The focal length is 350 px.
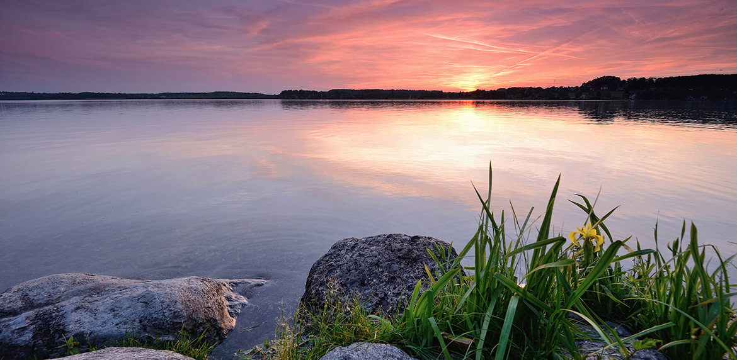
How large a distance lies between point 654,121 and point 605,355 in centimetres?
4012

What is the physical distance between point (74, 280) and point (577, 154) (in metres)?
17.0

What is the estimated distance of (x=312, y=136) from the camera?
22.2m

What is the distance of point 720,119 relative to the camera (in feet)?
108

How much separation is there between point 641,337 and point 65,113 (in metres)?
63.1

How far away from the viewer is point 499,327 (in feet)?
6.86

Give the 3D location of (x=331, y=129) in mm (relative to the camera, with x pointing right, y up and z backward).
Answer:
(-2811, 3820, -26359)

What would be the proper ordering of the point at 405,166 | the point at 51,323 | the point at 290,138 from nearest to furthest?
the point at 51,323, the point at 405,166, the point at 290,138

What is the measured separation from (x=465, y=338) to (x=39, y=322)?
399 cm

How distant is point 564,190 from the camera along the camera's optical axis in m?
9.70

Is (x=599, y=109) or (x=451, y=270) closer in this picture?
(x=451, y=270)

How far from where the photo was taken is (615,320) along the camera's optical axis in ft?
7.93

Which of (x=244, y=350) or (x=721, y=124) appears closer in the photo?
(x=244, y=350)

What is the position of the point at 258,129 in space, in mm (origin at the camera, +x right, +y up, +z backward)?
(-8449, 3849, -26562)

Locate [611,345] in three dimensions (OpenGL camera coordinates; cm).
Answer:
(113, -77, -161)

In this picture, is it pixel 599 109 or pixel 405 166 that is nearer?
pixel 405 166

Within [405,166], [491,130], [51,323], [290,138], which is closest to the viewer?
[51,323]

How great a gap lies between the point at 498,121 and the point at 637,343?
3709 centimetres

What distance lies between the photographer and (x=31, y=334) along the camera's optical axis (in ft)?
10.6

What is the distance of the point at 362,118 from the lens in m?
38.5

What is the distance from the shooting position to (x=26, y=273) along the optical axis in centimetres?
526

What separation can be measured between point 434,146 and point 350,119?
2055cm

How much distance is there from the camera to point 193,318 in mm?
3707
